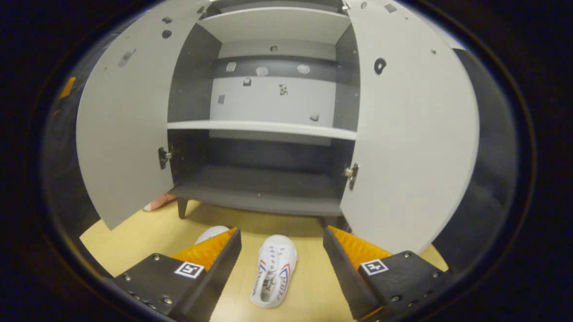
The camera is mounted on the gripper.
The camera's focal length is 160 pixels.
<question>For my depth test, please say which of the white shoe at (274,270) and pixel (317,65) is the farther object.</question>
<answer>pixel (317,65)</answer>
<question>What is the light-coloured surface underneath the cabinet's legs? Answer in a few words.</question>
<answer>A yellowish, wood-like floor</answer>
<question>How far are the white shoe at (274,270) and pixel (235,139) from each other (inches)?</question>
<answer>19</answer>
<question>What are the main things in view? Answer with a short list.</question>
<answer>Open cabinet, white shoes, gripper fingers, floor</answer>
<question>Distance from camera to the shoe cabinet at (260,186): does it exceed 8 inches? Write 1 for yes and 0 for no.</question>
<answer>1</answer>
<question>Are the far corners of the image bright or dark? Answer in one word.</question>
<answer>Dark</answer>
